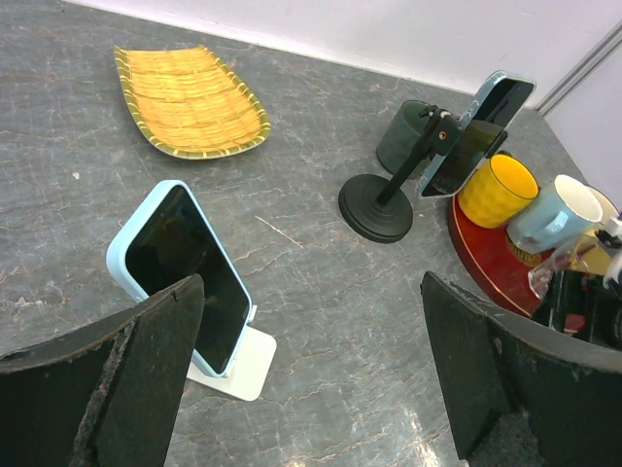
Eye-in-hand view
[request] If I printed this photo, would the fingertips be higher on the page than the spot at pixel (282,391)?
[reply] Yes.
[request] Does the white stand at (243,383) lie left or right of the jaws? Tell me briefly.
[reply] It's left for the white stand at (243,383).
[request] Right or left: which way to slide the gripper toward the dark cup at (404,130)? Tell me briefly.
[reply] Hmm, right.
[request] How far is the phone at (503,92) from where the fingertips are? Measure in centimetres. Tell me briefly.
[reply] 31.2 cm.
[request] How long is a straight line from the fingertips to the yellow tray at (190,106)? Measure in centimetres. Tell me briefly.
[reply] About 44.9 cm.
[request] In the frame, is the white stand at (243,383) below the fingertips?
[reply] Yes.
